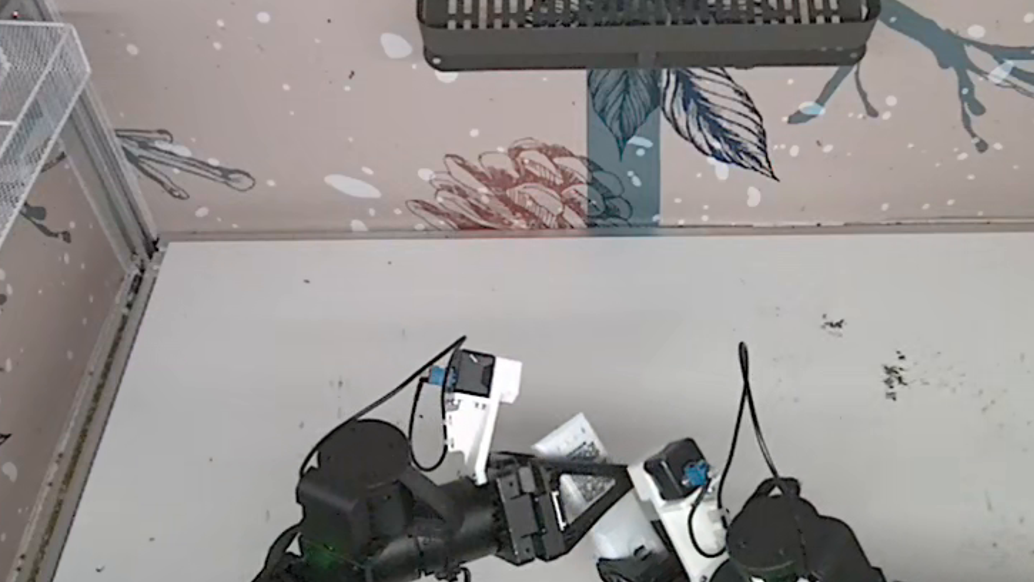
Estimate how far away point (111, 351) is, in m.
1.22
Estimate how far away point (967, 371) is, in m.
1.11
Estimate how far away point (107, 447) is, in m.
1.08
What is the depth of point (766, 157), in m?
1.23
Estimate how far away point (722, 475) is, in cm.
66.5
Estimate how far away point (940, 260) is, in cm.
124.7
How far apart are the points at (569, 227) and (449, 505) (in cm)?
69.8
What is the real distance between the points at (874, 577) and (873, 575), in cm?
0.2
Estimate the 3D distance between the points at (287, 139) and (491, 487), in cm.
65.9
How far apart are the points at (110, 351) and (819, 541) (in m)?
0.95
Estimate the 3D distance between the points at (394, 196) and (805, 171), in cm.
49.7
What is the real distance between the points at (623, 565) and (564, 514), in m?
0.06
